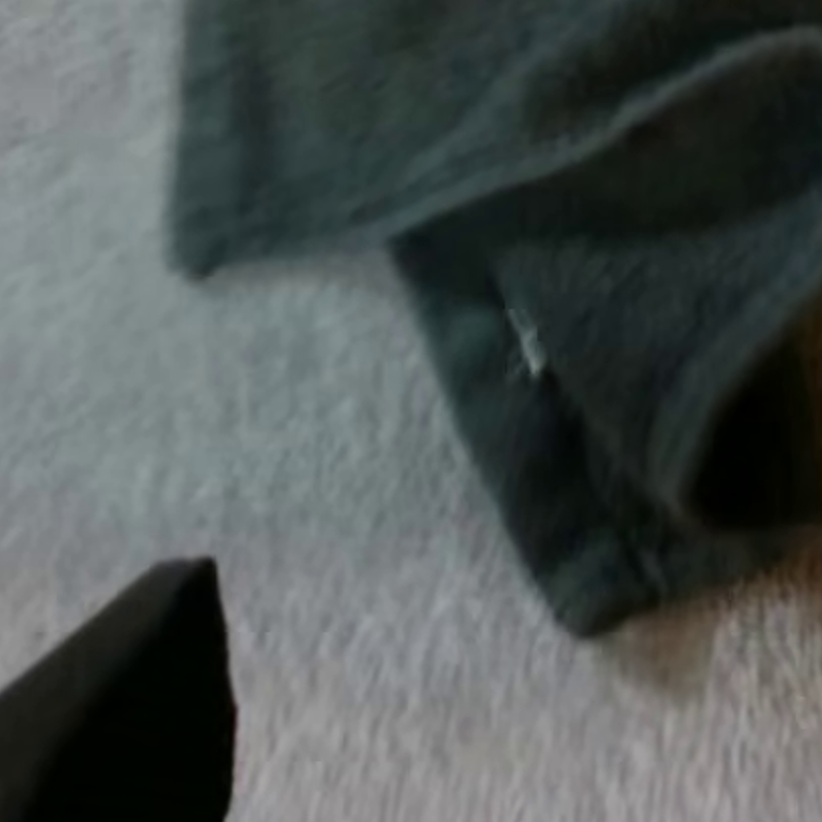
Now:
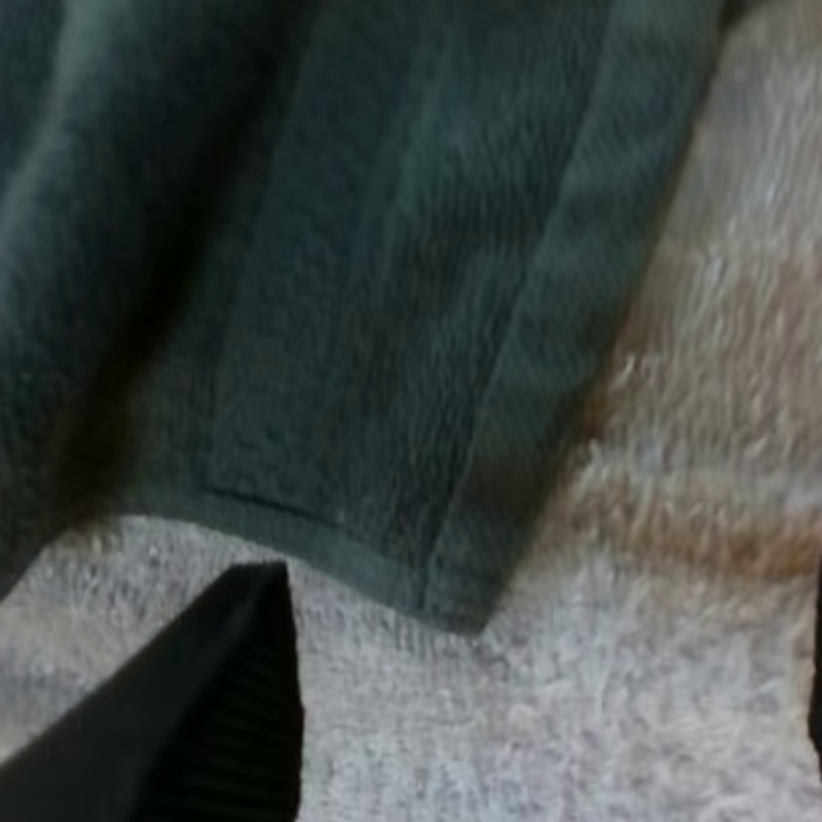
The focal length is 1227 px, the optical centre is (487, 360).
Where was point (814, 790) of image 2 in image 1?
out of view
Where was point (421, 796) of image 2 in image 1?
out of view
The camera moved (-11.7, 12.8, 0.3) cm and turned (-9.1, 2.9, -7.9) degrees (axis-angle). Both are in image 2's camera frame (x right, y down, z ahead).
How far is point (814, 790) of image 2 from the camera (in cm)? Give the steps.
Match in image 1: out of view, so can't triangulate
Estimated depth ≈ 20.6 cm
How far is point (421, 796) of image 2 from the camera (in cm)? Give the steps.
Match in image 1: out of view, so can't triangulate
Estimated depth ≈ 22.6 cm
